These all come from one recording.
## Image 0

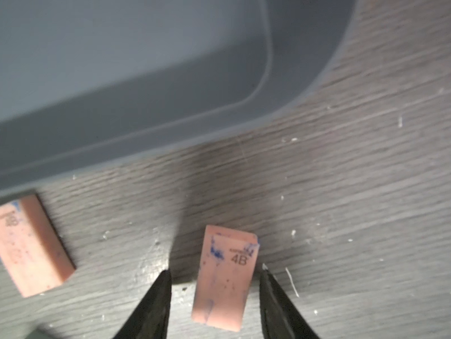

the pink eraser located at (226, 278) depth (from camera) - 8cm
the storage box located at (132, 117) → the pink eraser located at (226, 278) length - 8cm
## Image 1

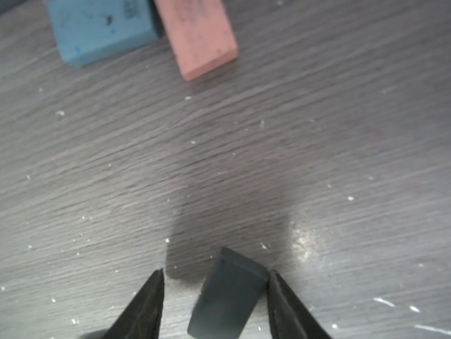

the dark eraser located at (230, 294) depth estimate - 8cm
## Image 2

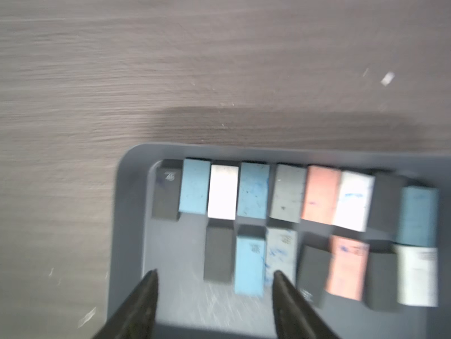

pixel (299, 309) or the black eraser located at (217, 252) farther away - the black eraser located at (217, 252)
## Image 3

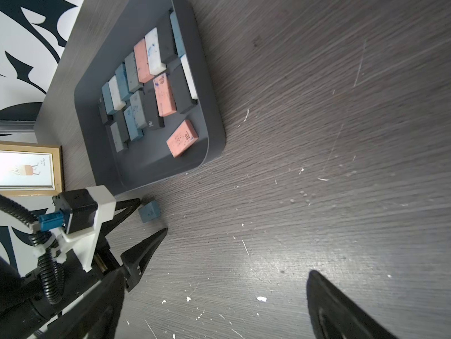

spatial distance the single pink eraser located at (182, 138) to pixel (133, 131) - 11cm
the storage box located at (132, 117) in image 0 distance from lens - 8cm
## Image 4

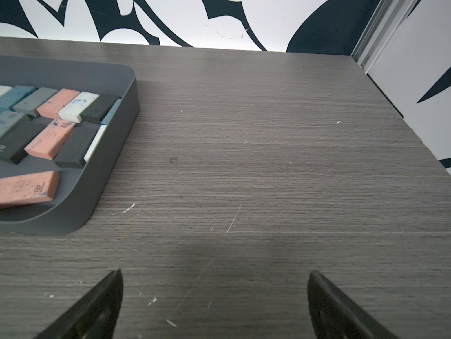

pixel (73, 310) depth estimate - 7cm
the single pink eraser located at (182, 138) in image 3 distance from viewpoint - 24cm
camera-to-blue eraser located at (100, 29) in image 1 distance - 8cm
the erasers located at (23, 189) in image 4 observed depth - 16cm
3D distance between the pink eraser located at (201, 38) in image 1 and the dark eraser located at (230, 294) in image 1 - 10cm
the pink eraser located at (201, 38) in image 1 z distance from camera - 7cm
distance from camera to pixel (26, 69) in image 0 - 8cm
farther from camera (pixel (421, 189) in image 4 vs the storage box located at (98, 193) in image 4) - pixel (421, 189) in image 4
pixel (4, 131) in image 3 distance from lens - 61cm
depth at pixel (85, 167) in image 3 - 46cm
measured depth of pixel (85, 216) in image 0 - 9cm
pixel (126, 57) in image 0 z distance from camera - 8cm
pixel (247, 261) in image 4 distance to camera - 15cm
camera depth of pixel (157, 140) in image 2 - 18cm
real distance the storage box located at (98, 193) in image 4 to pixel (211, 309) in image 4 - 13cm
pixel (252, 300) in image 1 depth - 8cm
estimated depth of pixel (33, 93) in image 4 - 23cm
